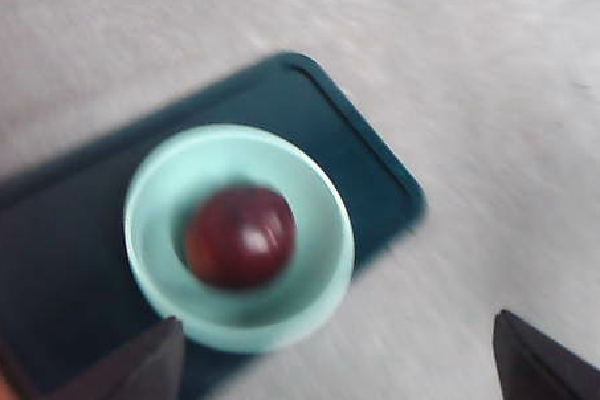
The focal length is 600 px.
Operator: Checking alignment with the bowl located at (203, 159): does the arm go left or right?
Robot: left
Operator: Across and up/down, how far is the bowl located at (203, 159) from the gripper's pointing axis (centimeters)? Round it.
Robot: left 8 and down 4
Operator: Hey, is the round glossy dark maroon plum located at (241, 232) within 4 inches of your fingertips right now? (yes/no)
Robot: no
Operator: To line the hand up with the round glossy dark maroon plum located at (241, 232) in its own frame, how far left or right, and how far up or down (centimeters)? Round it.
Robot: left 6 and down 7
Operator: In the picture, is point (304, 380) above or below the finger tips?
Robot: below
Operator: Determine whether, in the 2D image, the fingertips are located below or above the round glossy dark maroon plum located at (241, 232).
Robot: below
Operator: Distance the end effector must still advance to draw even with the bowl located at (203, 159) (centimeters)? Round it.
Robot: 23
